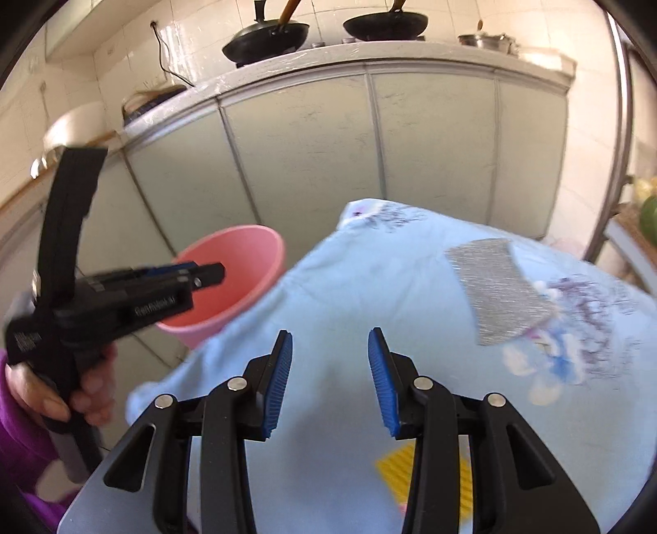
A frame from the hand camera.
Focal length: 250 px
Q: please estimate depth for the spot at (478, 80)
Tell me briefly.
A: Maybe 46.6 centimeters.
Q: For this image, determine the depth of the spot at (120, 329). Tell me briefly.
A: Approximately 8.9 centimeters.
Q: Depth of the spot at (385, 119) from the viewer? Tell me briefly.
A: Roughly 57.6 centimeters.
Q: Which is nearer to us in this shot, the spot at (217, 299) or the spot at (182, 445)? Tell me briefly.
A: That's the spot at (182, 445).
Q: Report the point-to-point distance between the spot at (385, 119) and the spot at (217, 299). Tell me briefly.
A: roughly 60.0 centimeters
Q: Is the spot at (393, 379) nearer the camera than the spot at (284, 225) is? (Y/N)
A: Y
